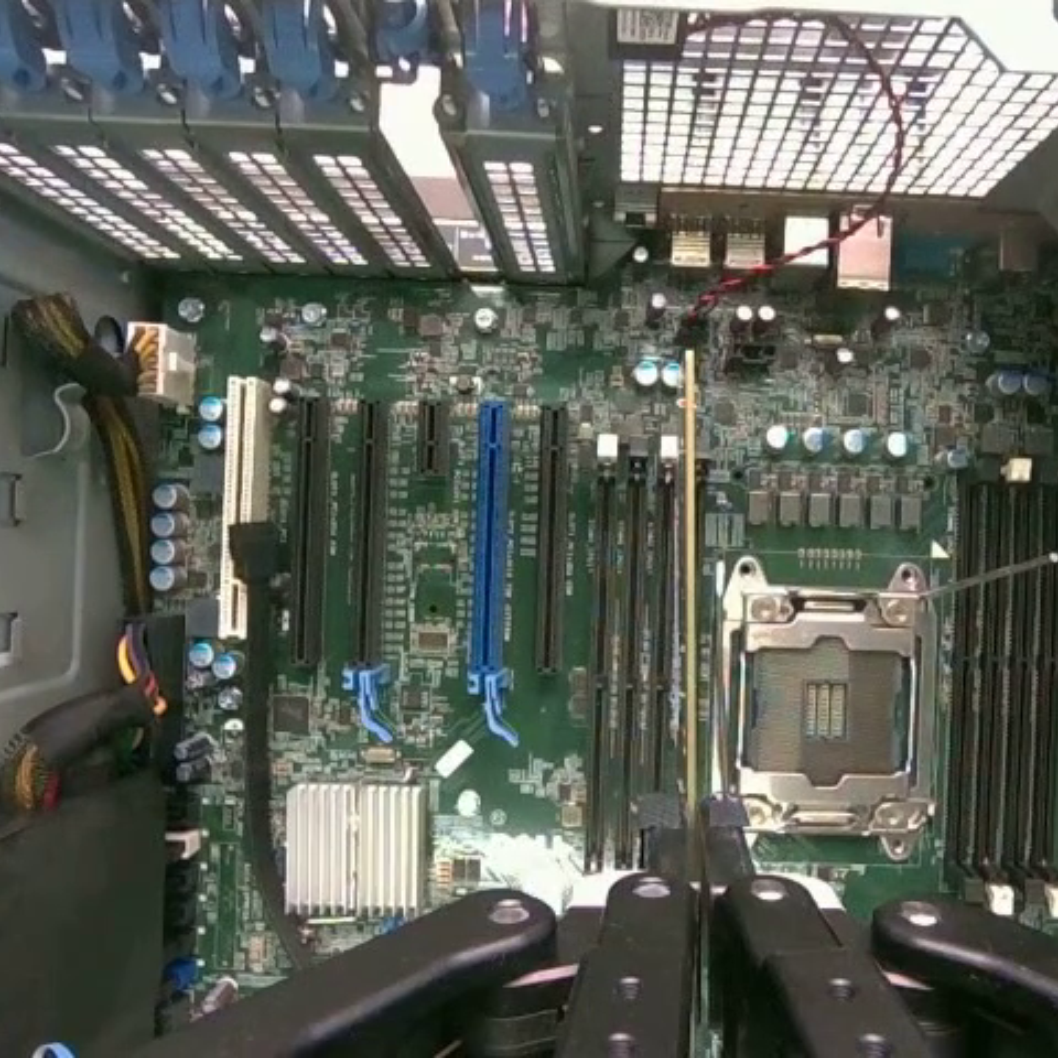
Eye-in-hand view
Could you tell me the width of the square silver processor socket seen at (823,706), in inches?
2.9 in
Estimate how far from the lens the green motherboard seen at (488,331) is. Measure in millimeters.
298 mm
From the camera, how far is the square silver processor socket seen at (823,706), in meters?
0.299 m
